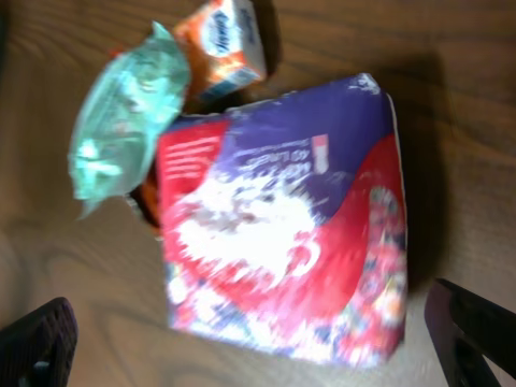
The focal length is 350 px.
The separation between the fingertips and the packet near x=282, y=199 measures 0.066m.
The separation between the fingertips and the orange-and-white pack near x=217, y=33 measures 0.169m.
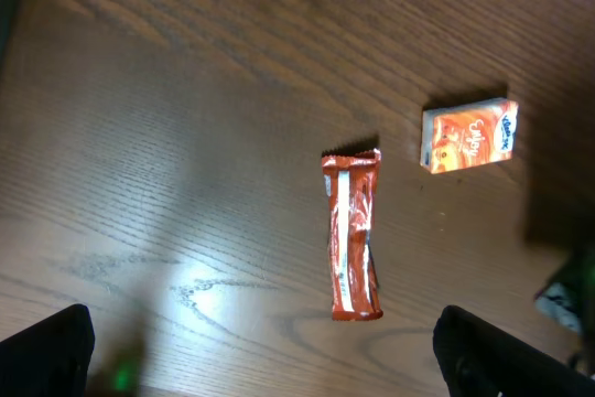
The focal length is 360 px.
The separation between the fingertips and the orange packet near x=466, y=131 measures 0.279m.
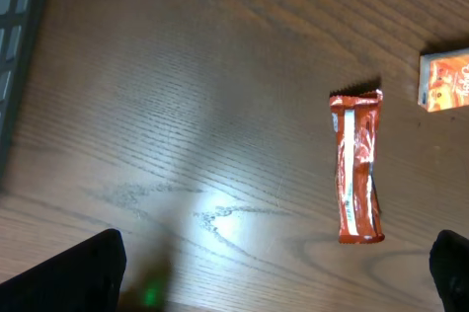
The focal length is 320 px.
The separation between the fingertips and the orange packet near x=462, y=73 measures 0.281m.
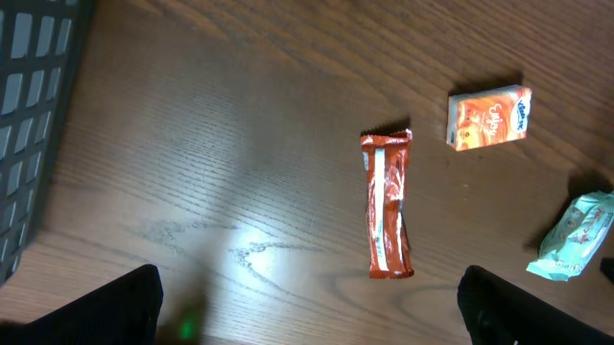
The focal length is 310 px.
The separation between the fingertips and the orange packet near x=486, y=114 measures 0.280m.
